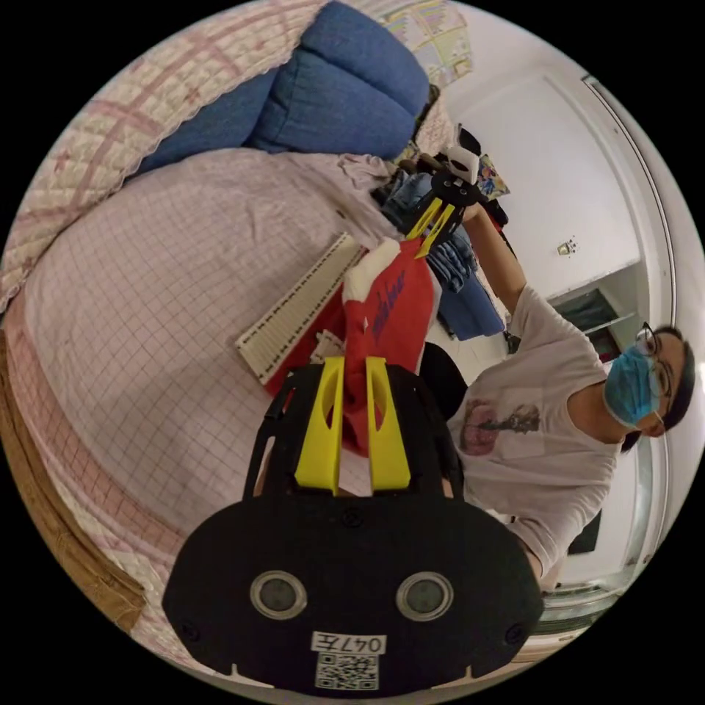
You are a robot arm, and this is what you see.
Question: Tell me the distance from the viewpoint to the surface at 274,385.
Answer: I'd say 29.7 cm.

